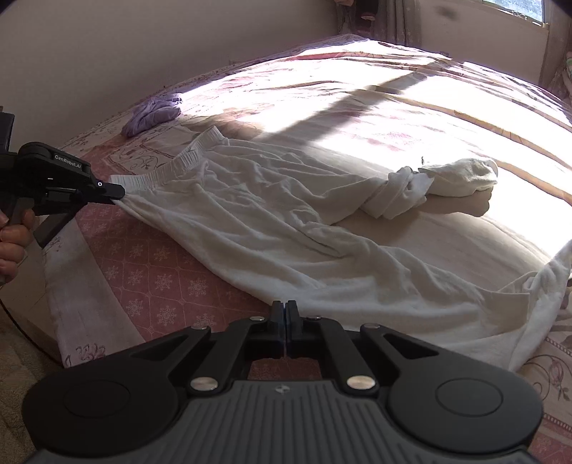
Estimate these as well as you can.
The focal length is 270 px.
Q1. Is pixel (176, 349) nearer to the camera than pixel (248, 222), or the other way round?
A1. pixel (176, 349)

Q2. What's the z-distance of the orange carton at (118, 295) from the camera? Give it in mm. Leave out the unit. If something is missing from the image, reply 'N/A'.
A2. N/A

